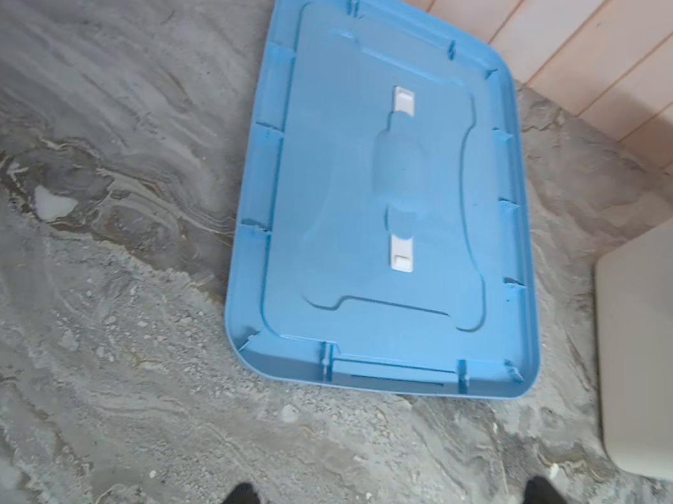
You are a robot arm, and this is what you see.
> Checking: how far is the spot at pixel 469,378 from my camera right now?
31.4 centimeters.
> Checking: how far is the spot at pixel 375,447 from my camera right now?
28.1 centimeters.
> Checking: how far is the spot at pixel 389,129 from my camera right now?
36.4 centimeters.
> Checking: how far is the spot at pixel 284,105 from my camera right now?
34.0 centimeters.
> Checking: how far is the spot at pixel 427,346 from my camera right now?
30.9 centimeters.
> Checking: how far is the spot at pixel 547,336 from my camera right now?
35.7 centimeters.
